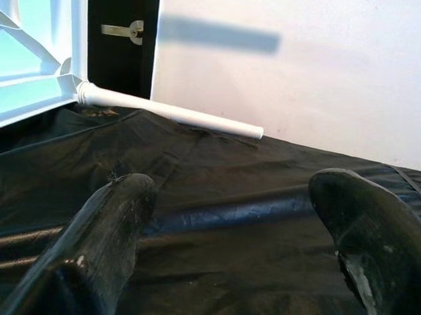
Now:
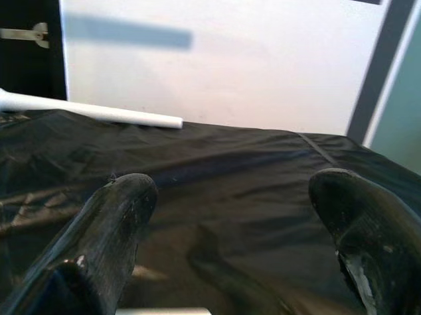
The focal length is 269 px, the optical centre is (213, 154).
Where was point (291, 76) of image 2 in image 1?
[395, 99]
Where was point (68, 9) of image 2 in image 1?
[165, 10]
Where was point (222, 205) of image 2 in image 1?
[319, 269]
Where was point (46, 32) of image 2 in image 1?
[141, 29]
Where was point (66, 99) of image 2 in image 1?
[149, 98]
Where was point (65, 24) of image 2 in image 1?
[160, 25]
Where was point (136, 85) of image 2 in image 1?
[218, 91]
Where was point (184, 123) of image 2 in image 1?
[264, 136]
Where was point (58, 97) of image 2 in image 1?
[142, 95]
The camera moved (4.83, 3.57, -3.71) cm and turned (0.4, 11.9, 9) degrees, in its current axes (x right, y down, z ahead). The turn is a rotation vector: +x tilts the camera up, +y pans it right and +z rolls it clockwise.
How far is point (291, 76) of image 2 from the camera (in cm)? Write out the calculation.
Match in image 1: (395, 99)
Lens distortion: small
With the camera's turn undone = (395, 99) rotated by (-0.4, -11.9, -9) degrees = (314, 86)
Parallax in x = 314 - 291 = 23 px
Pixels from centre = 314 - 213 = 101 px
Depth = (focal length · move right - pixels from centre · move ahead) / parallax = (269 · 4.83 - 101 · (-3.71)) / 23 = (1299.27 - (-374.71)) / 23 = 1673.98 / 23 = 72.8 cm
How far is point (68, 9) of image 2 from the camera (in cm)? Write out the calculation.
Match in image 1: (165, 10)
Lens distortion: small
With the camera's turn undone = (165, 10) rotated by (-0.4, -11.9, -9) degrees = (81, 17)
Parallax in x = 81 - 68 = 13 px
Pixels from centre = 81 - 213 = -132 px
Depth = (focal length · move right - pixels from centre · move ahead) / parallax = (269 · 4.83 - (-132) · (-3.71)) / 13 = (1299.27 - 489.72) / 13 = 809.55 / 13 = 62.3 cm
